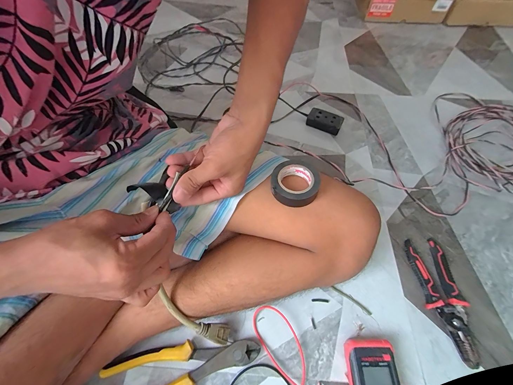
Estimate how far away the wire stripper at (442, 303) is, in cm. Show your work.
Endpoints: (408, 238), (472, 368)
Physical size: about 22.2 cm
Size in the image = sqrt((472 - 408)^2 + (368 - 238)^2) = 145 px
Focal length: about 230 px
Depth = focal length * physical size / size in the image = 230 * 22.2 / 145 = 35.2 cm
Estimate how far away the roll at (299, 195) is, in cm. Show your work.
Endpoints: (270, 182), (320, 182)
Physical size: about 6.2 cm
Size in the image = 320 - 270 = 50 px
Depth = focal length * physical size / size in the image = 230 * 6.2 / 50 = 28.5 cm
